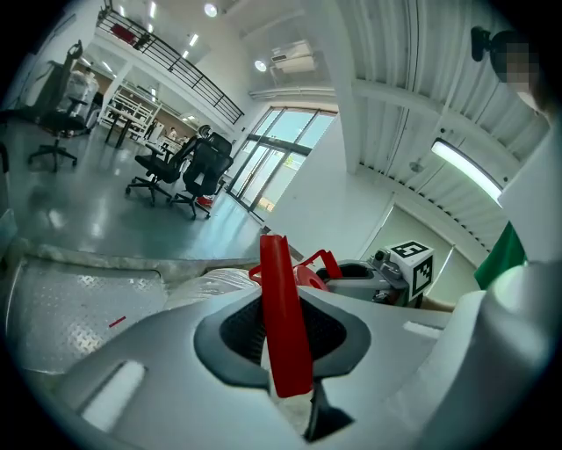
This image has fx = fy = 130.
**Question:** What's the z-distance of pixel (318, 126) from the camera? Tell me briefly.
**Answer:** Pixel (318, 126) has a depth from the camera of 3.80 meters.

**Question:** Along the viewing direction, how far away is pixel (384, 185)? Tell me briefly.
**Answer:** The camera depth at pixel (384, 185) is 2.34 meters.

**Question:** Range to pixel (327, 134)? Tell me briefly.
**Answer:** The camera depth at pixel (327, 134) is 3.20 meters.

**Question:** If I'm looking through this camera, how far away is pixel (335, 227)? Tell me briefly.
**Answer:** The image puts pixel (335, 227) at a depth of 2.75 meters.

**Question:** What depth would a depth sensor at the camera report for pixel (249, 150)? Use a full sentence.
**Answer:** From the look of it, pixel (249, 150) is 5.05 meters from the camera.

**Question:** the depth at pixel (228, 245)? Tell me briefly.
**Answer:** Pixel (228, 245) has a depth from the camera of 1.70 meters.

**Question:** How far are pixel (318, 126) and pixel (384, 185) from each other? Use a full sentence.
**Answer:** The real-world distance between pixel (318, 126) and pixel (384, 185) is approximately 3.00 meters.

